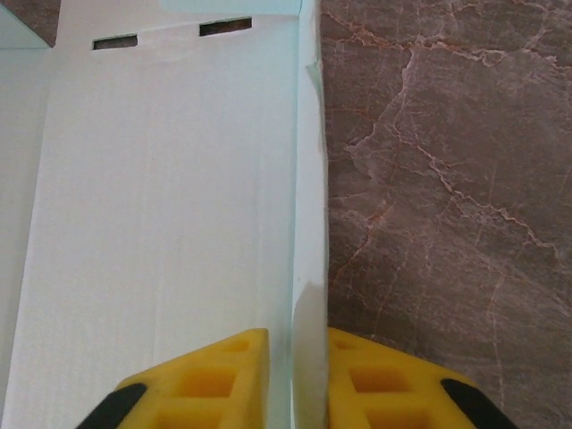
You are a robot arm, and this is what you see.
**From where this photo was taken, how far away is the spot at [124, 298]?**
11.2 cm

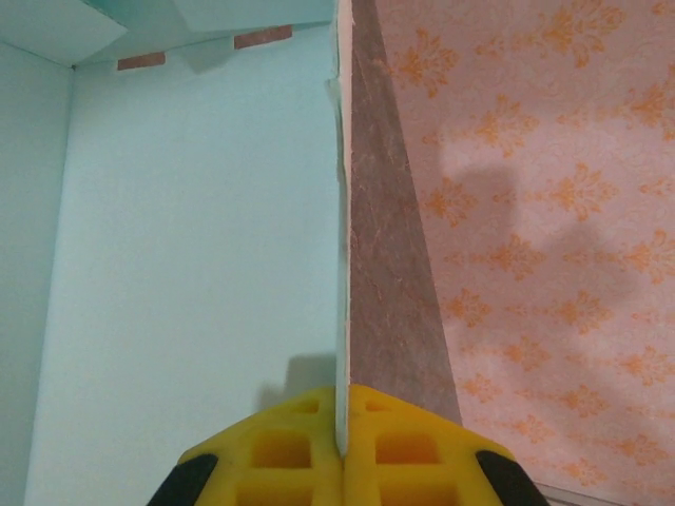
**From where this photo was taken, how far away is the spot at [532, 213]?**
41.1 cm

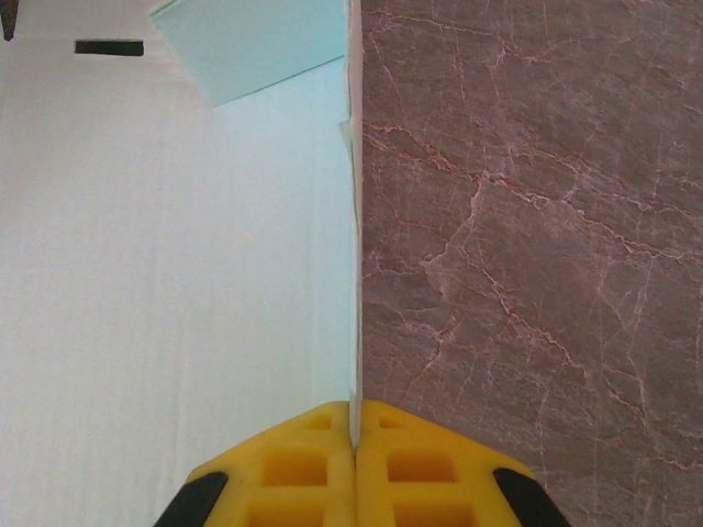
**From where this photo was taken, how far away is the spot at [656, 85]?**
18.2 cm

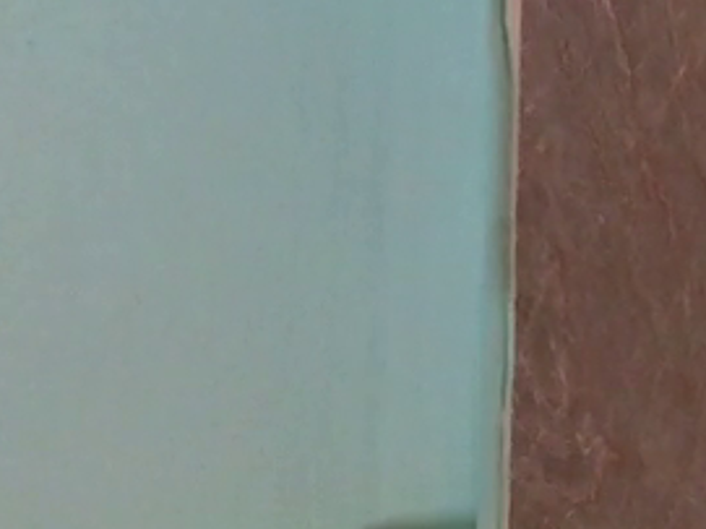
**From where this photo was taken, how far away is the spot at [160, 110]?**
14.9 cm

